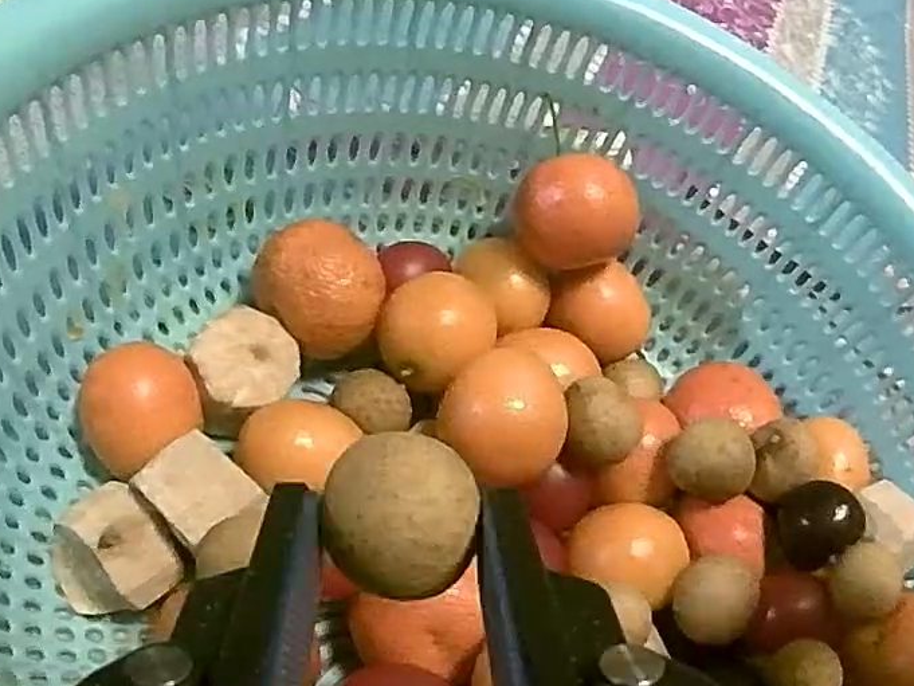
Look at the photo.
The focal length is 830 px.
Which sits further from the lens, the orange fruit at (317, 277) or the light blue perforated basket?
orange fruit
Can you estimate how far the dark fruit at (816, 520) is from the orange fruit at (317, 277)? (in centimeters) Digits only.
16.5
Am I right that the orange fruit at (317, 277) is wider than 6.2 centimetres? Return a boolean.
False
